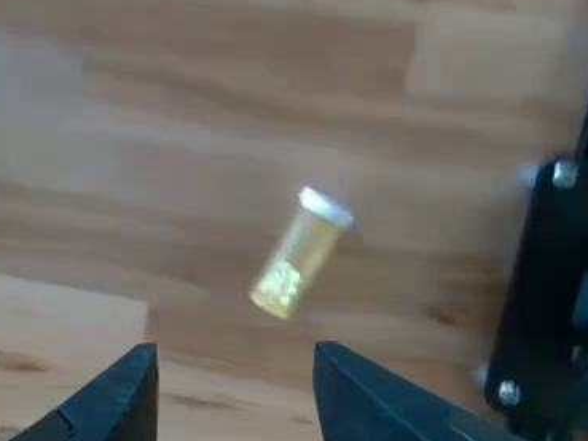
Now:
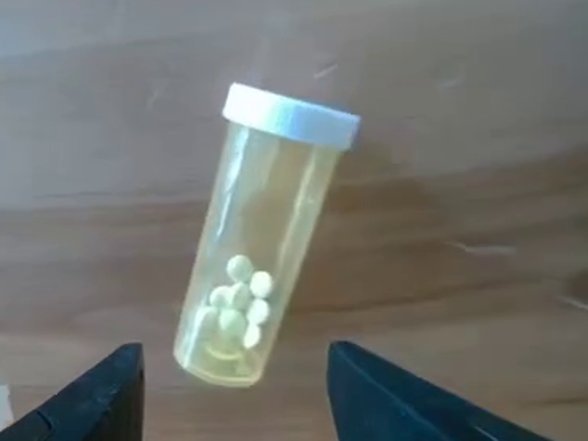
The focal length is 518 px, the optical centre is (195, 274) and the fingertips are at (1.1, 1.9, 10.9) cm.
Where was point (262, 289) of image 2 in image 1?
[295, 280]
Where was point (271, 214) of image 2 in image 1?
[306, 249]
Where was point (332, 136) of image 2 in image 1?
[342, 222]
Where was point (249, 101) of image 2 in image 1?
[311, 199]
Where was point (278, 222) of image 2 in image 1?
[308, 253]
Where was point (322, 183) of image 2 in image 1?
[333, 239]
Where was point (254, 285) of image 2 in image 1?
[291, 277]
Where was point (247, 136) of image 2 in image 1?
[307, 213]
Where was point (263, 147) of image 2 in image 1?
[312, 219]
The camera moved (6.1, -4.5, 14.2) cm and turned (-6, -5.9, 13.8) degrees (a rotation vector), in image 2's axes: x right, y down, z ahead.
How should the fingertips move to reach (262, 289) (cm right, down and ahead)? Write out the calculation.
In image 1: (295, 280)
Lens distortion: small
With the camera's turn undone = (295, 280) rotated by (6, 5.9, -13.8) degrees = (344, 194)
Parallax in y = 194 - 289 = -95 px
Pixels from centre = 194 - 274 = -80 px
Depth = (focal length · move down - pixels from centre · move ahead) / parallax = (518 · (-4.5) - (-80) · 14.2) / (-95) = (-2331 - (-1136)) / (-95) = -1195 / (-95) = 12.6 cm
Right of the camera = (x - centre x) · depth / focal length = (262 - 195) · 12.6 / 518 = 1.6 cm
Down from the camera = (y - centre y) · depth / focal length = (289 - 274) · 12.6 / 518 = 0.4 cm
Offset = (right, down, depth) - fingertips = (1.6, 0.4, 12.6) - (1.1, 1.9, 10.9) = (0.5, -1.5, 1.7) cm
If I closed now, would that point be between the fingertips? no
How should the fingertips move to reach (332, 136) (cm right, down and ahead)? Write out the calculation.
In image 1: (342, 222)
Lens distortion: small
With the camera's turn undone = (342, 222) rotated by (6, 5.9, -13.8) degrees = (380, 122)
Parallax in x = 380 - 332 = 48 px
Pixels from centre = 380 - 195 = 185 px
Depth = (focal length · move right - pixels from centre · move ahead) / parallax = (518 · 6.1 - 185 · 14.2) / 48 = (3159.8 - 2627) / 48 = 532.8 / 48 = 11.1 cm
Right of the camera = (x - centre x) · depth / focal length = (332 - 195) · 11.1 / 518 = 2.9 cm
Down from the camera = (y - centre y) · depth / focal length = (136 - 274) · 11.1 / 518 = -3.0 cm
Offset = (right, down, depth) - fingertips = (2.9, -3.0, 11.1) - (1.1, 1.9, 10.9) = (1.8, -4.9, 0.2) cm
If I closed now, would that point be between the fingertips? no
